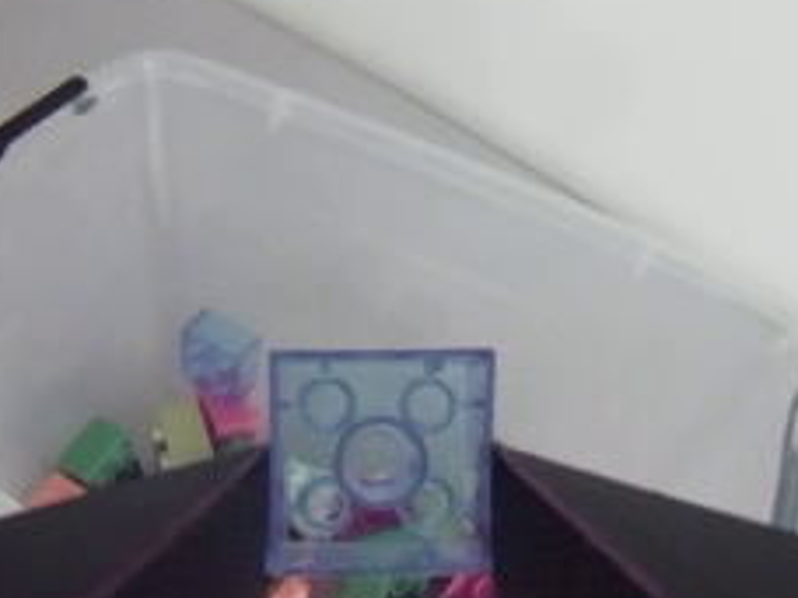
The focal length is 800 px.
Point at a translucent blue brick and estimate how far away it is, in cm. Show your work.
Pixel: (376, 452)
Opposite edges: (381, 351), (381, 575)
Span in pixels = 575 - 351 = 224 px
True span ≈ 3.0 cm
Depth = focal length * true span / span in pixels = 800 * 3.0 / 224 = 10.7 cm
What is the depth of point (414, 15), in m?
0.609
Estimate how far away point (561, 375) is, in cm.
29.4
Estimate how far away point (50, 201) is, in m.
0.276
